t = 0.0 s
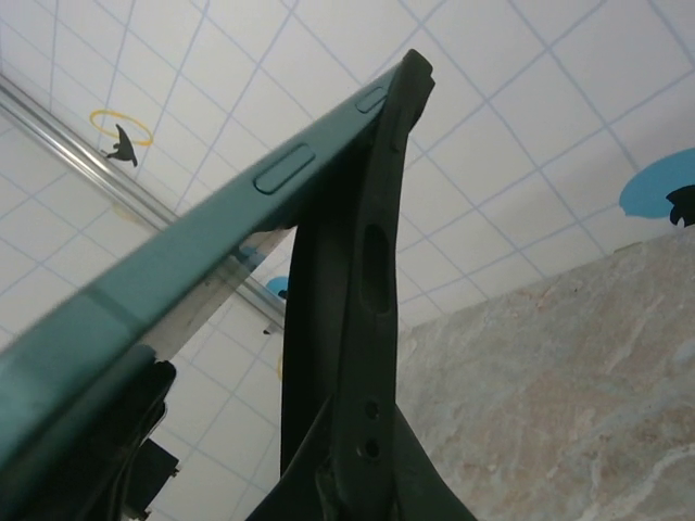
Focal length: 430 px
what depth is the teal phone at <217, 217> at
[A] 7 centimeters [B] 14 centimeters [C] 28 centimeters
[A] 7 centimeters
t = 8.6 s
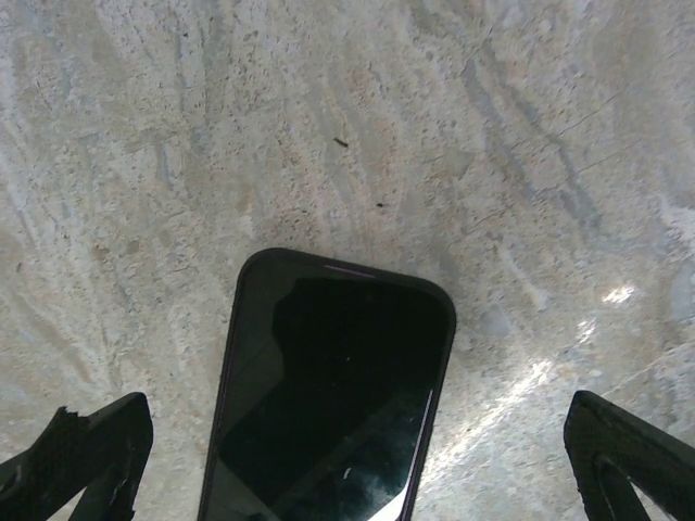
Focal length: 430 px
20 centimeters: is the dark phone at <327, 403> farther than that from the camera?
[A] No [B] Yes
[A] No
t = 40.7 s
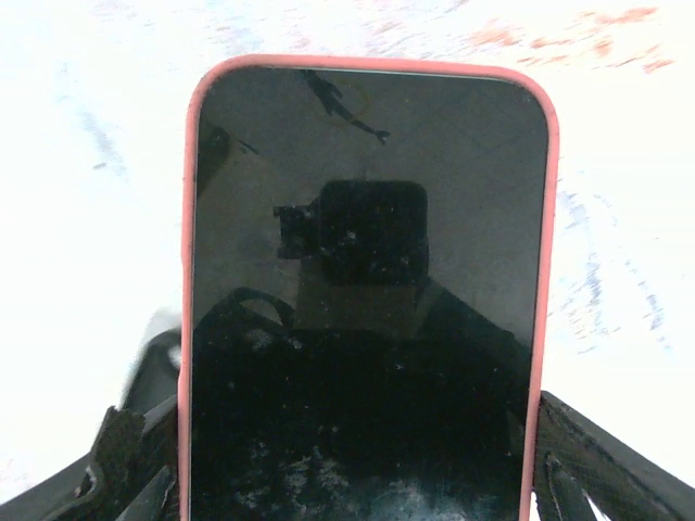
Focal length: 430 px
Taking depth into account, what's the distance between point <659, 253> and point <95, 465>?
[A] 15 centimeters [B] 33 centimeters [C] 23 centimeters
[A] 15 centimeters
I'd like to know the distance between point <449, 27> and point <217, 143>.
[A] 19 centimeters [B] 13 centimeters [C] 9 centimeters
[C] 9 centimeters
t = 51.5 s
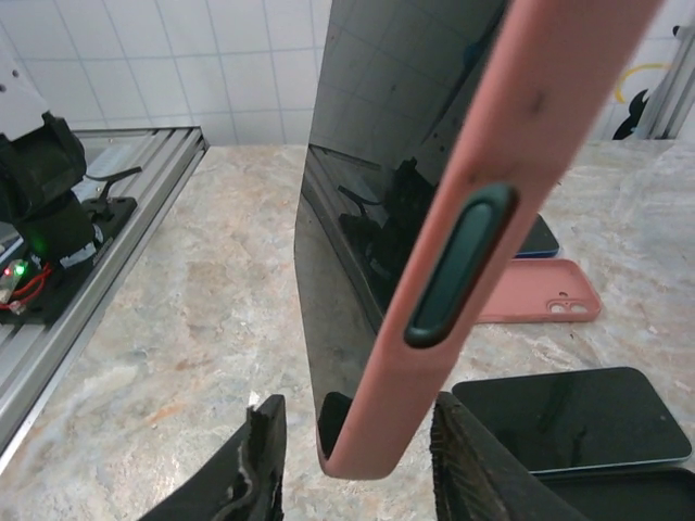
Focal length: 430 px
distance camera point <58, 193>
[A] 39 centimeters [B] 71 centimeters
[A] 39 centimeters
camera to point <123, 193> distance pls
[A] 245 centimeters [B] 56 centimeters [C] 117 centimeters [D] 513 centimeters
[B] 56 centimeters
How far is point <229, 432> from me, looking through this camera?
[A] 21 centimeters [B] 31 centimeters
[B] 31 centimeters
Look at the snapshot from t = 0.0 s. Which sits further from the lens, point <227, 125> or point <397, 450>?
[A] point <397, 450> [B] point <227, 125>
[B] point <227, 125>
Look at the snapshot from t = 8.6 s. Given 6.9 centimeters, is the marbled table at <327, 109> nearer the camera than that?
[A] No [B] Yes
[A] No
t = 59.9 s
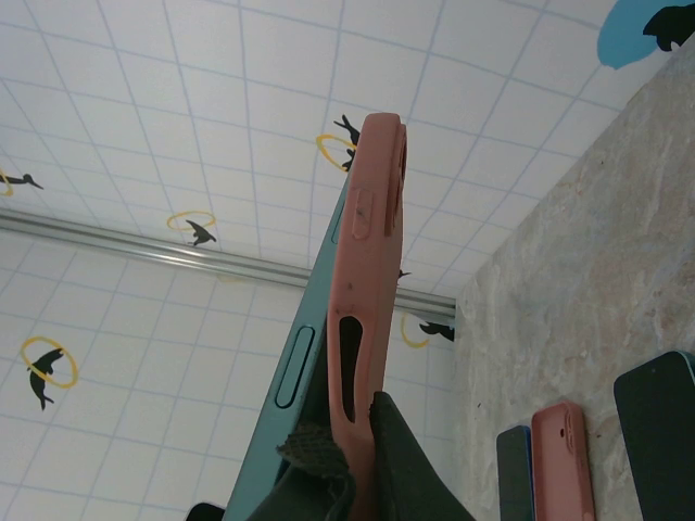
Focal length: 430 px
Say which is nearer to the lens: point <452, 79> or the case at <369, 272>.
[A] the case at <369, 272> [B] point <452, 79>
[A] the case at <369, 272>
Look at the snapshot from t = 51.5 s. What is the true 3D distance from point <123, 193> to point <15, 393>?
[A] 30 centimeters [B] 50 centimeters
[A] 30 centimeters
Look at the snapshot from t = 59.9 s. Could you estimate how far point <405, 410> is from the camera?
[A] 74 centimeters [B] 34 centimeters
[A] 74 centimeters
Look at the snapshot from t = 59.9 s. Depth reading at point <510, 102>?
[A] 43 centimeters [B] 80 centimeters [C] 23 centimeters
[A] 43 centimeters
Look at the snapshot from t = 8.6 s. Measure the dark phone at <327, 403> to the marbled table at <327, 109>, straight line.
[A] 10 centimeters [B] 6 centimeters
[A] 10 centimeters
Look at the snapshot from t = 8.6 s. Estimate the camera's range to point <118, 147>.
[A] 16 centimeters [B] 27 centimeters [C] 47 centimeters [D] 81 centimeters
[A] 16 centimeters
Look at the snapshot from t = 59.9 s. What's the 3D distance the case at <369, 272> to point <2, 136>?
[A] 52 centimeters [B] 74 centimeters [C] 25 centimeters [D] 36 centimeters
[B] 74 centimeters
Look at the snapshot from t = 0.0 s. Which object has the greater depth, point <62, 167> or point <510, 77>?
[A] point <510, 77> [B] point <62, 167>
[B] point <62, 167>
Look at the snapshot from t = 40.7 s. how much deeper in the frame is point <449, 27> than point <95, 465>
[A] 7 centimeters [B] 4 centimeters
[A] 7 centimeters
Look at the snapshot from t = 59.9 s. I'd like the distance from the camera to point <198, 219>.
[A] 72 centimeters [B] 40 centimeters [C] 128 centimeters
[A] 72 centimeters
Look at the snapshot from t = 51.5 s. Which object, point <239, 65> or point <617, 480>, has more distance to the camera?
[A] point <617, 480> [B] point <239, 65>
[B] point <239, 65>
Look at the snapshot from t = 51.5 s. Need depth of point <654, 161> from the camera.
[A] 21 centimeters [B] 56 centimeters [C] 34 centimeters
[B] 56 centimeters
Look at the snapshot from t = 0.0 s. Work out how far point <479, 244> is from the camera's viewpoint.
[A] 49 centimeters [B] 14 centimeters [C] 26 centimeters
[A] 49 centimeters
